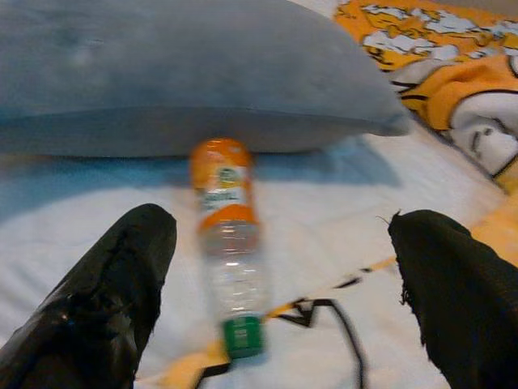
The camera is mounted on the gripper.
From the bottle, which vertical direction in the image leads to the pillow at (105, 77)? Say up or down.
Up

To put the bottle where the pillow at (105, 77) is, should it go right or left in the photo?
Left

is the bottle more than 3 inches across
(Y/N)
N

